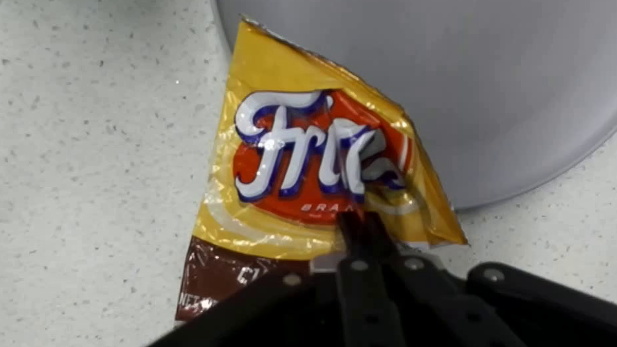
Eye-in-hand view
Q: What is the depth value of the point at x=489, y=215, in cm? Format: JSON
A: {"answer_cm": 30.7}
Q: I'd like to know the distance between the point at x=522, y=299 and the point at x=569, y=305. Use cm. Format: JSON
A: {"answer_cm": 0.9}
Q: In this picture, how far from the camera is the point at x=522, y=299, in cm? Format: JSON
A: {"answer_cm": 11.6}
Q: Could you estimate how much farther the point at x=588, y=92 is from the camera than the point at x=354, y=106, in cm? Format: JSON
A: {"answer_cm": 13.4}
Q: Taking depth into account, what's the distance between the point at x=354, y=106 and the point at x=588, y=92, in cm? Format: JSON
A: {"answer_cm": 20.0}
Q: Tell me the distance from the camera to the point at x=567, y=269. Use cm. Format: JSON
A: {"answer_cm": 33.4}
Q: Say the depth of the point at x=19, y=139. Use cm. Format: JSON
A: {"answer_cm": 22.8}
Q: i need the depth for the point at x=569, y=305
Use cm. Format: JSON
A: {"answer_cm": 11.1}
